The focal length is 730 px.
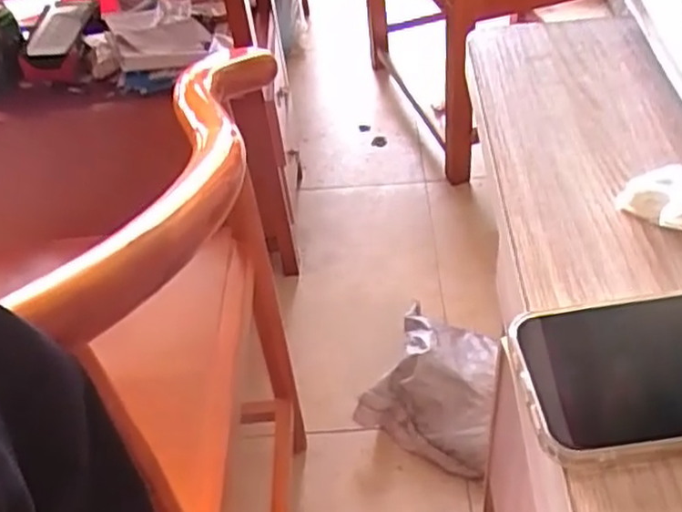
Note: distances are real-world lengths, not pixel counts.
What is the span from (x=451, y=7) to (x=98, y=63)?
59.5 cm

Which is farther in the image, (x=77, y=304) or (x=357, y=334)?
(x=357, y=334)

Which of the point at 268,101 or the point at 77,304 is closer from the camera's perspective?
the point at 77,304

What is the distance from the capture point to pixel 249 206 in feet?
2.665

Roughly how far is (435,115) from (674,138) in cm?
133.5

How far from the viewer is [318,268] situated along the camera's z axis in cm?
140.5

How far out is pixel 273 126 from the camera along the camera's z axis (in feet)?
3.918

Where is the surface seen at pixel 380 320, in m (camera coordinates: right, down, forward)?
(0.069, 0.113, 1.289)

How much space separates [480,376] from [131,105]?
2.264 ft

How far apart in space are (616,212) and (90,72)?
103.0 centimetres

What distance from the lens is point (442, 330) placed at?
3.954 feet

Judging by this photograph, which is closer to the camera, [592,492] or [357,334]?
[592,492]

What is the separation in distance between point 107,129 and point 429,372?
0.634 meters

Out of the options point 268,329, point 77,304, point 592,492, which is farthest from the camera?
point 268,329

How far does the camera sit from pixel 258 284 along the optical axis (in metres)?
0.901

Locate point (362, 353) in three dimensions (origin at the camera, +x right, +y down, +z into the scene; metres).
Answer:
(0.037, 0.165, 1.230)

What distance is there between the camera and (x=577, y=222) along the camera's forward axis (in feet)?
1.277

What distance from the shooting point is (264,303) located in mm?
931

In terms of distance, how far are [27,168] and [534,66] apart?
0.959 m

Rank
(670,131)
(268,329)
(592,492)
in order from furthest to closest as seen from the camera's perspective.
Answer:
(268,329), (670,131), (592,492)

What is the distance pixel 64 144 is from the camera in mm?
1202

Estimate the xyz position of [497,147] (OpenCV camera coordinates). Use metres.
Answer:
(0.095, -0.066, 0.442)

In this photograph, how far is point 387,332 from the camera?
1260 mm
